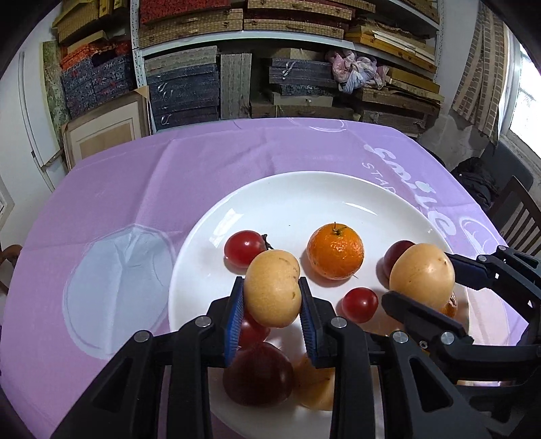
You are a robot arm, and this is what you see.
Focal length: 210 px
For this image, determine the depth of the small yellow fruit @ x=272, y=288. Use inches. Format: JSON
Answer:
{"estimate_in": 3.9}
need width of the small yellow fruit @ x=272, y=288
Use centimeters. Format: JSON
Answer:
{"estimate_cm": 2.9}
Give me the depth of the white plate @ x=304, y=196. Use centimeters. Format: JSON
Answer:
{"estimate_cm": 22.3}
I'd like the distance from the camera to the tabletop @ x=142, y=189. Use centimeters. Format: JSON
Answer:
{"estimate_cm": 26.5}
